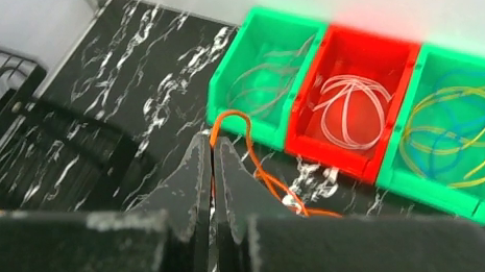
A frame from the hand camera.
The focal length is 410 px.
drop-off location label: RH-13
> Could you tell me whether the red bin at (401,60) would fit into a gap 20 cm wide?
Yes.
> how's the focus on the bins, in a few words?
slightly soft, a bit blurry
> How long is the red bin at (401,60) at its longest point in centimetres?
About 18.4 cm.
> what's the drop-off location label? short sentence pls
The drop-off location label is RH-13.
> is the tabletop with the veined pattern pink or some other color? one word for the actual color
Black
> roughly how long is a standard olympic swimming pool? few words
50 metres long
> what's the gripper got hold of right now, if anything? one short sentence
It's holding an orange rubber band or cord between its fingertips.
